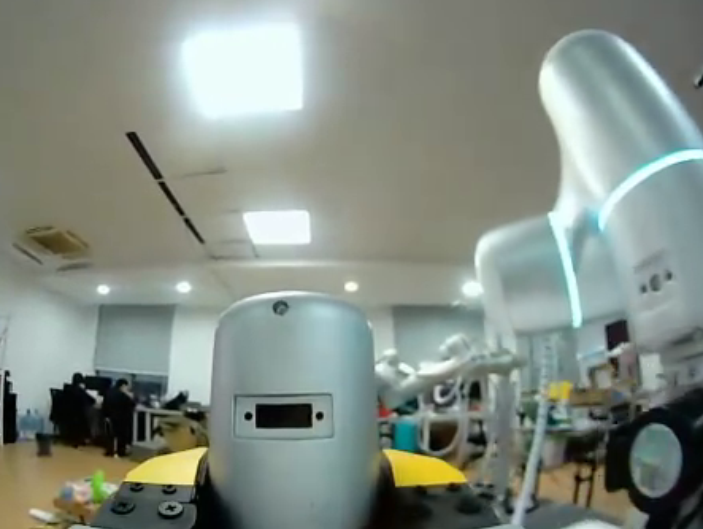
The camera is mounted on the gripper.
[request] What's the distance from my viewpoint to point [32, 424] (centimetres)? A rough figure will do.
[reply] Roughly 271 cm.
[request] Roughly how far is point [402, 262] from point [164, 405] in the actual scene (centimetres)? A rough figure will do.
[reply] Roughly 385 cm.
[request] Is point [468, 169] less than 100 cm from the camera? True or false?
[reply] False.
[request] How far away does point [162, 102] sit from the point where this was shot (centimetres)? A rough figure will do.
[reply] Roughly 164 cm.
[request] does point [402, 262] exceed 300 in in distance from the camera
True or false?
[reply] False.
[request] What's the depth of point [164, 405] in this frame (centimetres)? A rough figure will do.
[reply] Roughly 397 cm.
